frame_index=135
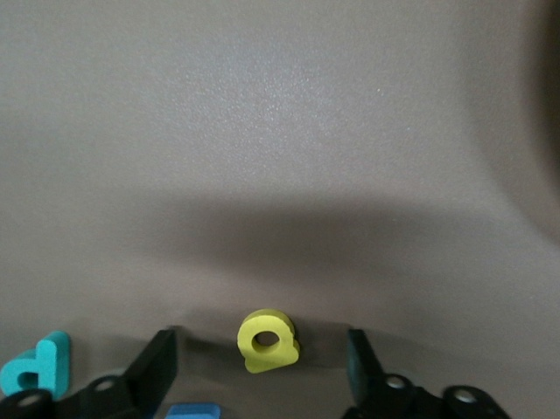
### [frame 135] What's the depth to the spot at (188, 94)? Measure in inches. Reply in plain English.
That's 5.5 inches.

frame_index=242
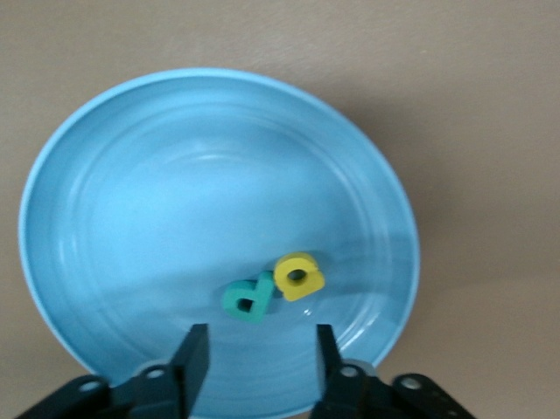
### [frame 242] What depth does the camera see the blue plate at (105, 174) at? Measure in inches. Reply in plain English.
The camera is 6.7 inches from the blue plate at (105, 174).

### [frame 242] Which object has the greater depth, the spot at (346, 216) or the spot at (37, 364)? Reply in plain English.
The spot at (37, 364) is deeper.

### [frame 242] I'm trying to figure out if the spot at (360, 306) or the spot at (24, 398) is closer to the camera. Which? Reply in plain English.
That's the spot at (360, 306).

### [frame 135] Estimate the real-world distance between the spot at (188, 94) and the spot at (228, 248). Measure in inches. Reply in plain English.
I'd say 2.7 inches.

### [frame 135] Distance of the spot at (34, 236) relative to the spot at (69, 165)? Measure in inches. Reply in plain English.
Around 1.4 inches, point to point.

